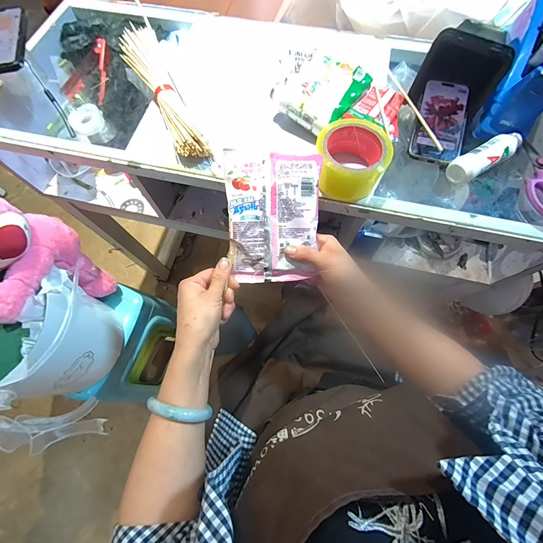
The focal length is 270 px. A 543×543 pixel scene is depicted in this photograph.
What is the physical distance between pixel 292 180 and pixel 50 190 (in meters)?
0.591

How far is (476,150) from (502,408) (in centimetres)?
33.9

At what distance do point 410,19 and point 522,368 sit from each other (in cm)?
100.7

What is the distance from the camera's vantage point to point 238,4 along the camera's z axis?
28.35 inches

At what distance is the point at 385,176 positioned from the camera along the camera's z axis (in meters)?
0.457

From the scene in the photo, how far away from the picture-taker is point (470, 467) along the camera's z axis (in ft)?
0.589

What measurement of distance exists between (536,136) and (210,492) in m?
0.715

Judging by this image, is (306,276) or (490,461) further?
(306,276)

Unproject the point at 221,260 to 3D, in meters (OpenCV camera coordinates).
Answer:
(-0.065, -0.014, 0.348)

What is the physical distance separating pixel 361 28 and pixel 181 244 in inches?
37.26

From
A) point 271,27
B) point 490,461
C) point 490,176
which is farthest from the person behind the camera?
point 271,27

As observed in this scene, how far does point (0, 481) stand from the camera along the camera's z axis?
0.911 metres

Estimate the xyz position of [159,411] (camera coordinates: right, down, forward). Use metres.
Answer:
(-0.114, 0.142, 0.277)

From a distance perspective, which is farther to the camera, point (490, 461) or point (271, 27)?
point (271, 27)

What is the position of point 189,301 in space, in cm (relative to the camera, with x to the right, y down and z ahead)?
(-9.5, 3.5, 31.4)

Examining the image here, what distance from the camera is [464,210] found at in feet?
1.297

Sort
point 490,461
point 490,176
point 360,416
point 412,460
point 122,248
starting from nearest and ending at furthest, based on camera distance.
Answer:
point 490,461
point 412,460
point 360,416
point 490,176
point 122,248

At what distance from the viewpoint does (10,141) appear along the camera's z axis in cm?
44.8

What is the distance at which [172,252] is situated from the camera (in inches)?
45.86

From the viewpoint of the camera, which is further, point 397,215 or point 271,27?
point 271,27

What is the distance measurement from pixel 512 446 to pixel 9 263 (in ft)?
2.076

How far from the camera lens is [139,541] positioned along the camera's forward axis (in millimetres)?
239

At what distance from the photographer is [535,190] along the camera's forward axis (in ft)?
1.272
